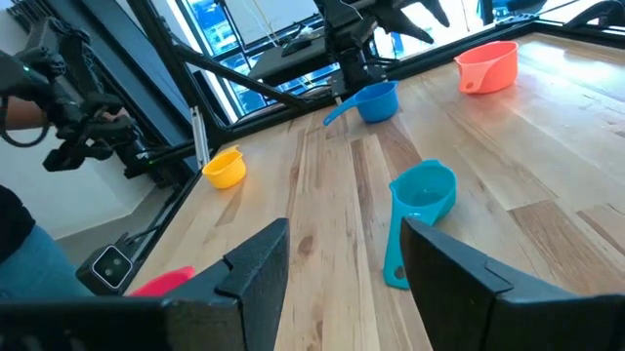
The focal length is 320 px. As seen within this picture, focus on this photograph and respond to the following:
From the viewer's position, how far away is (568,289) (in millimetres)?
210

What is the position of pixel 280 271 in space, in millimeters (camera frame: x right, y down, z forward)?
(-11, 26, 88)

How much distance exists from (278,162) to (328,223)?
0.230 meters

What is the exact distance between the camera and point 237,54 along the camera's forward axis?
3677 mm

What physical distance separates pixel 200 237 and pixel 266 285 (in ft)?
1.338

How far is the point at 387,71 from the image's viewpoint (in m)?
0.709

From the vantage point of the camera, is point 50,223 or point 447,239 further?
point 50,223

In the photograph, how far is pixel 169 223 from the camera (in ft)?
1.724

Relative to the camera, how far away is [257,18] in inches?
135.85

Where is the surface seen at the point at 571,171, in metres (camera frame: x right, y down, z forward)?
(0.238, -0.006, 0.295)

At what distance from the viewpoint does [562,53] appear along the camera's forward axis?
51.3 centimetres

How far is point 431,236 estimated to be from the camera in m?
0.088

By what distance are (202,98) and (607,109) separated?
714 millimetres

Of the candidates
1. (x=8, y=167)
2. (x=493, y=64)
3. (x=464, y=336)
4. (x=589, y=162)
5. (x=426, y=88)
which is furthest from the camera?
(x=8, y=167)

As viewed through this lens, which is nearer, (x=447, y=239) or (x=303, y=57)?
(x=447, y=239)

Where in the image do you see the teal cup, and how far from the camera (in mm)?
(421, 211), 285 mm

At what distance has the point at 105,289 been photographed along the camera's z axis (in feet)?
1.253

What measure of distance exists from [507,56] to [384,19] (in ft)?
0.613
